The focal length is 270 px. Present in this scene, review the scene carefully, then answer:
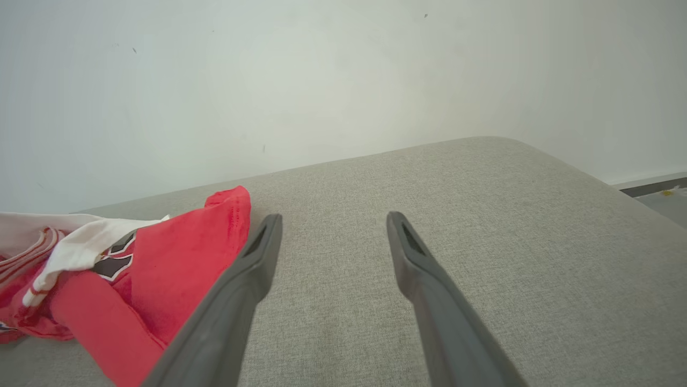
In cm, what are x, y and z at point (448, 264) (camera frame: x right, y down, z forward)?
(8.8, 4.2, 21.9)

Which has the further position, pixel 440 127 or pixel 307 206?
pixel 440 127

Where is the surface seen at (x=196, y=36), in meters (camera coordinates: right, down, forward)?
(-0.283, -0.340, 0.490)

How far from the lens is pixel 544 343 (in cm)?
15.9

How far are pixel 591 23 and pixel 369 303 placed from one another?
723 millimetres

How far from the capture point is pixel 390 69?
53.3cm

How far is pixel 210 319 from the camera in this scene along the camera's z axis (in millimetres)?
65

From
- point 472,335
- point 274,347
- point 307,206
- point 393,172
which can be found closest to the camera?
point 472,335

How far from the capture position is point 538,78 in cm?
54.8

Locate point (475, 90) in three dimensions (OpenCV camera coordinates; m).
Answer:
(0.282, -0.265, 0.559)

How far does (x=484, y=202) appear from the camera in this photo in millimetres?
282

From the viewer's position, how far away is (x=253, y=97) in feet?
1.80

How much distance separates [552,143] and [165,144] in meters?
0.91

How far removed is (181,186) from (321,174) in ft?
1.42

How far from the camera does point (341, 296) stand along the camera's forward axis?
21.0 centimetres

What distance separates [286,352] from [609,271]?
0.813 feet

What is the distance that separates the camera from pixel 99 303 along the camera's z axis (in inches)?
7.64

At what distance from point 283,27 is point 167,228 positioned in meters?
0.44

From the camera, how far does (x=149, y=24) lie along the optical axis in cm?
47.5

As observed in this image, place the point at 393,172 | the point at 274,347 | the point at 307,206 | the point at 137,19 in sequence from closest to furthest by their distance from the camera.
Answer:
the point at 274,347 → the point at 307,206 → the point at 393,172 → the point at 137,19

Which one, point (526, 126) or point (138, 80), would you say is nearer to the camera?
point (138, 80)

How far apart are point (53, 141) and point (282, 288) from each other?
2.422 feet

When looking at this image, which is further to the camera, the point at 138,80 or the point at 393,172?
the point at 138,80
